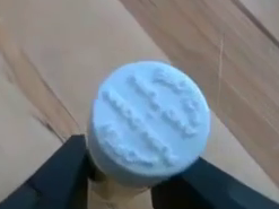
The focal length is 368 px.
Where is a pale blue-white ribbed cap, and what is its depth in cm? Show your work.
Location: (149, 121)
Opposite edges: (148, 61), (148, 185)
Apparent size = 185 − 61 = 124 px
Real size ≈ 2.4 cm
Distance from the camera = focal length × real size ÷ apparent size = 368 × 2.4 ÷ 124 = 7.1 cm
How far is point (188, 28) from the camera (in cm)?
14.8
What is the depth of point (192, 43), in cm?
14.5
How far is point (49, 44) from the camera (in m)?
0.139
